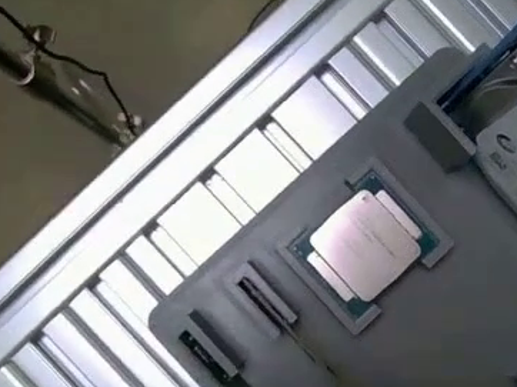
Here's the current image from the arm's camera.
Which side edge of the image is the tray @ (x=469, y=346) not close to, left or right?
Left
Would the test x < width / 2 evaluate to true for the processor chip @ (x=367, y=244)?
No
